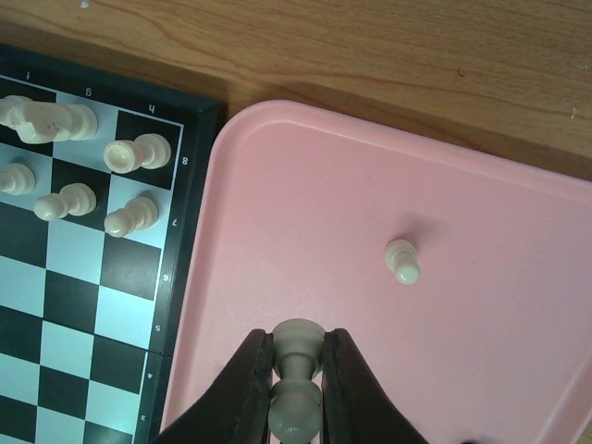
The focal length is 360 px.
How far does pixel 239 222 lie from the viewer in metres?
0.191

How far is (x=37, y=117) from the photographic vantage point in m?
0.142

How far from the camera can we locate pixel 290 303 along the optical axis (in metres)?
0.201

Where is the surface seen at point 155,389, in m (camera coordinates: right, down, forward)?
(-0.083, 0.099, 0.211)

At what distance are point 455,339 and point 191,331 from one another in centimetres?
14.7

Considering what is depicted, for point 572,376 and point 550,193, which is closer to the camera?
point 550,193

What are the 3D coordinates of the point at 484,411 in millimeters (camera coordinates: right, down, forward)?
(107, 108, 204)

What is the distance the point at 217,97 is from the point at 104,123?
0.181 ft

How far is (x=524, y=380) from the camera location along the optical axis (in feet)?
0.643

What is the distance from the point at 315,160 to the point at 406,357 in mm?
120

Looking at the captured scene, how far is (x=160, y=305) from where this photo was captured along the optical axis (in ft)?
0.642

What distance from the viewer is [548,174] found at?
0.159 meters

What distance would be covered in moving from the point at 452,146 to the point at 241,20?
113 millimetres

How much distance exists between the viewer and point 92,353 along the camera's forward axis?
0.209 metres

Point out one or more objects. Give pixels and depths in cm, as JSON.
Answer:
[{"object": "loose pawn", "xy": [403, 262], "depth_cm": 16.3}, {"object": "pink tray", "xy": [305, 214], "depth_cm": 18.7}]

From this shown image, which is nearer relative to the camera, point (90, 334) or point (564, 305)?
point (564, 305)

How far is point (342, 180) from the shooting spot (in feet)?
0.590
